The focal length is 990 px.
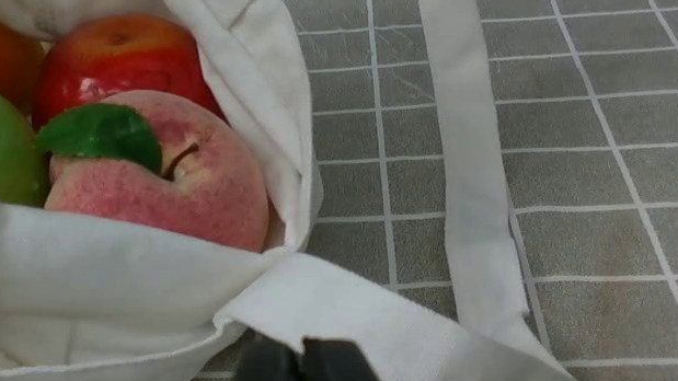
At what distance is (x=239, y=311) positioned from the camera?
0.857 feet

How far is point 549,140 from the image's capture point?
0.402 meters

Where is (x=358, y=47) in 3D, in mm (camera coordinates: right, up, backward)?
(9, 68, -470)

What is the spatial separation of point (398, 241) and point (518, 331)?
64mm

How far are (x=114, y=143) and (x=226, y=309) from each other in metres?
0.058

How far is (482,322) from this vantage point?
1.040 feet

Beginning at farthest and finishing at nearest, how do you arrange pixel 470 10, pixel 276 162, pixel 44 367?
pixel 470 10
pixel 276 162
pixel 44 367

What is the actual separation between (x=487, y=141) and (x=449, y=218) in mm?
40

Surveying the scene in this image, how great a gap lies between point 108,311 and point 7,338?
2.7 cm

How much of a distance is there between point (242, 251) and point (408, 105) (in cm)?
16.3

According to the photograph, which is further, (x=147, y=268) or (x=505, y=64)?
(x=505, y=64)

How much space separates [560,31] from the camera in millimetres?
469

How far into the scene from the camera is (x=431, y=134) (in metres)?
0.409

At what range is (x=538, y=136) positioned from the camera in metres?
0.405

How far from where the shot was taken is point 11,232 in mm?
240

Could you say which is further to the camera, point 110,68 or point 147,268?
point 110,68

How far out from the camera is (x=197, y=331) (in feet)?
0.909

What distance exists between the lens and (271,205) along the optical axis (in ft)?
1.005

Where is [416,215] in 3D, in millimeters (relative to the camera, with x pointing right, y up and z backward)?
(29, -9, -370)

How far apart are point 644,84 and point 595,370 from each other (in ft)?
0.543

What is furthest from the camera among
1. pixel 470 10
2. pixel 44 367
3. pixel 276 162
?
pixel 470 10

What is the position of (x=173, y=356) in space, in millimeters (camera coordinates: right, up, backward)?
(-44, -45, -266)

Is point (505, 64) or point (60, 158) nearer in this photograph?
point (60, 158)
